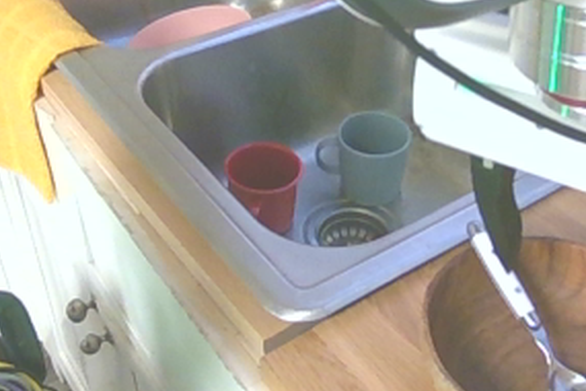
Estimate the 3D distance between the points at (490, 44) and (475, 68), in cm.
1.7
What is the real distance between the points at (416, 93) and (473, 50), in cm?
5.4
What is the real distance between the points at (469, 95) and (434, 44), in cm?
3.4
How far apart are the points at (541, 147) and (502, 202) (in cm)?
6.3
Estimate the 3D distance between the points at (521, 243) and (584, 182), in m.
0.11
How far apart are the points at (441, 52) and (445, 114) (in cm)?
4.1
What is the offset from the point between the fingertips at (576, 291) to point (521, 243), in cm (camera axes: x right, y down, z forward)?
-2.9, -2.6, 1.8
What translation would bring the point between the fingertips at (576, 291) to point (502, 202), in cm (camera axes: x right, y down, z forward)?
-5.0, -5.5, -2.0
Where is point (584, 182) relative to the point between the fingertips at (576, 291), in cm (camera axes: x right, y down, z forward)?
-2.1, -7.1, -7.8
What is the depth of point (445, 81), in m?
0.44
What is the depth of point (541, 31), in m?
0.35
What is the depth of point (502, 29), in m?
0.41
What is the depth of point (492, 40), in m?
0.41
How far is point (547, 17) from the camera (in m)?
0.35
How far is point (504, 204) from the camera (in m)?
0.48
